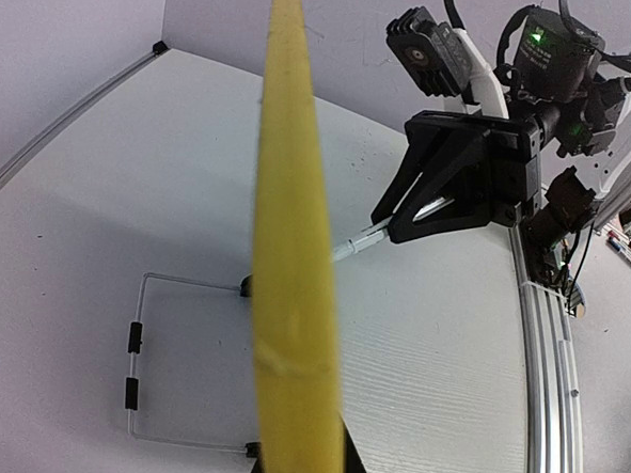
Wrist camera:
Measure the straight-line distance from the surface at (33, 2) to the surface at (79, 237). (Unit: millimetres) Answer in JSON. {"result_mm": 314}
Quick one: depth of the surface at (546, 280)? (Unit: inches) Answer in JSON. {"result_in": 19.6}
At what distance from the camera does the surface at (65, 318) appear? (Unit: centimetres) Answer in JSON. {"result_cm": 28.2}
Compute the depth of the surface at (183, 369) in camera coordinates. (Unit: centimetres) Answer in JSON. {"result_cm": 29.3}
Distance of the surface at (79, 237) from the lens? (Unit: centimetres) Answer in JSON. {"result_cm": 33.7}
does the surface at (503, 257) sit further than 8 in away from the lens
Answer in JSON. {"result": true}
